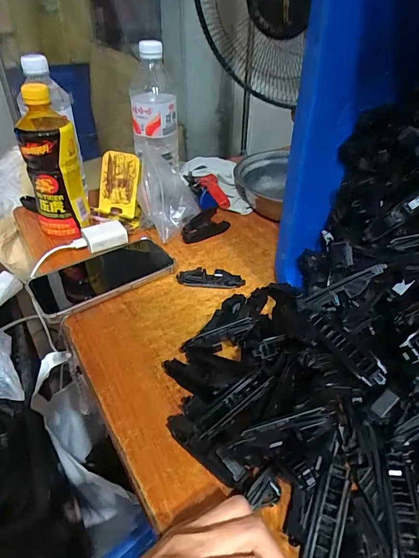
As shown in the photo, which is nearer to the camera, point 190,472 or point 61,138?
point 190,472

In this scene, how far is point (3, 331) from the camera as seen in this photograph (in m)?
0.775

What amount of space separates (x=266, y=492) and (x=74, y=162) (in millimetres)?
434

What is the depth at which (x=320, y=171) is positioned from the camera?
0.385m

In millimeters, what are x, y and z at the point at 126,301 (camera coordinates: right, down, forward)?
(-96, 26, 444)

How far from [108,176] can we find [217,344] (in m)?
0.320

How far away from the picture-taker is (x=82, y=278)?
59.0 cm

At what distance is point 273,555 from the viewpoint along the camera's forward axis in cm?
21.4

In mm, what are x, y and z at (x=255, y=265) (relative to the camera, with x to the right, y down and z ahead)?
(60, -17, 501)

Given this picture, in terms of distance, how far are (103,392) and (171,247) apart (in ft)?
0.775

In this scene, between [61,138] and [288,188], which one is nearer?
[288,188]

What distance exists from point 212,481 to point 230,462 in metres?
0.021

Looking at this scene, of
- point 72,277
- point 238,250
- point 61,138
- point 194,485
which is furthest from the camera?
point 72,277

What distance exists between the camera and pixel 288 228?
1.322 ft

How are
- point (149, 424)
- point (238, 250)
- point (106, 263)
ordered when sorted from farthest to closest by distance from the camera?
point (106, 263), point (238, 250), point (149, 424)

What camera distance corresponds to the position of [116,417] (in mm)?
328

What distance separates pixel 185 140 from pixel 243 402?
5.062 feet

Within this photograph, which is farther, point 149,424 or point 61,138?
point 61,138

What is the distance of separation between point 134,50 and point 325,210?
1359 mm

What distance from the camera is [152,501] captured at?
274 millimetres

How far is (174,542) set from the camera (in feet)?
0.698

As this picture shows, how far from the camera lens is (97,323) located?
0.410 meters

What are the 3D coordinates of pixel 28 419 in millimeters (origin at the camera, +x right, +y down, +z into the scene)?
(-334, 260, 708)
